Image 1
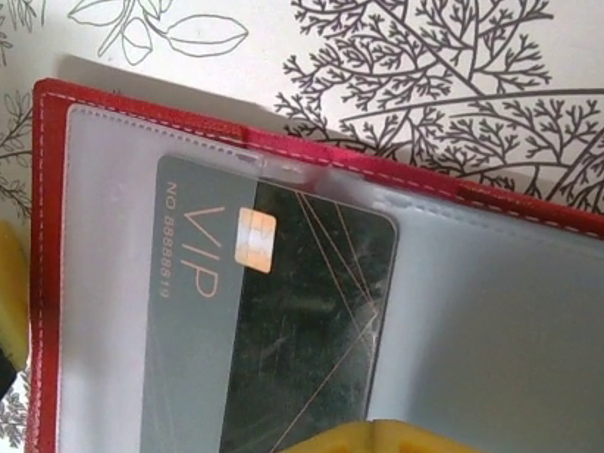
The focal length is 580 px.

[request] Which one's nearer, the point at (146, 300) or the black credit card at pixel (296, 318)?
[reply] the black credit card at pixel (296, 318)
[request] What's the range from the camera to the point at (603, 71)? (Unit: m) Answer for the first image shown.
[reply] 0.082 meters
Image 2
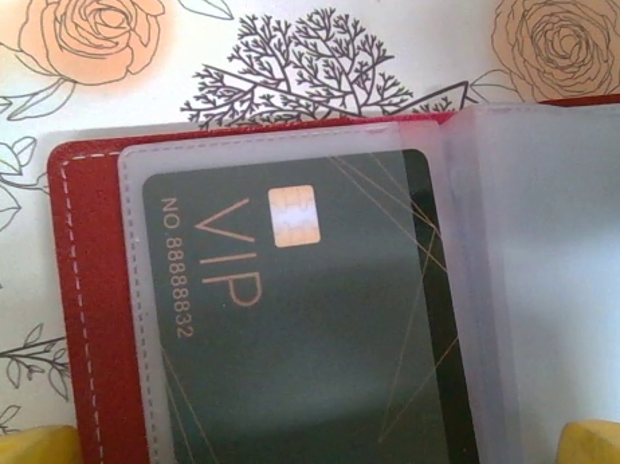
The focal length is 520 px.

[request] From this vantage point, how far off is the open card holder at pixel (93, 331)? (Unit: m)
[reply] 0.092 meters
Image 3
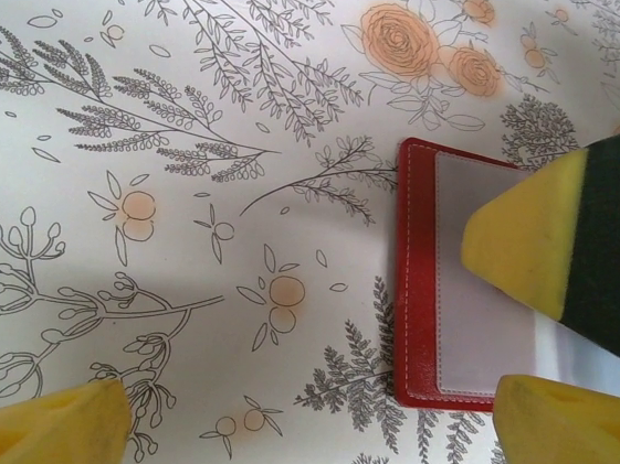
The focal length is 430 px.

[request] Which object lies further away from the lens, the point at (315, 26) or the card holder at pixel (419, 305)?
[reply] the point at (315, 26)
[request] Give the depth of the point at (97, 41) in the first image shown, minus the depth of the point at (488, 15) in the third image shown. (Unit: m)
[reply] -0.089 meters
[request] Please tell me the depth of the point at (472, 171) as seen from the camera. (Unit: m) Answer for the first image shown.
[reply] 0.095 meters
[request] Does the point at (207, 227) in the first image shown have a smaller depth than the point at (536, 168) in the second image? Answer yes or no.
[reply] no
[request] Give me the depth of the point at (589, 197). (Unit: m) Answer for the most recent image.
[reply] 0.084 meters
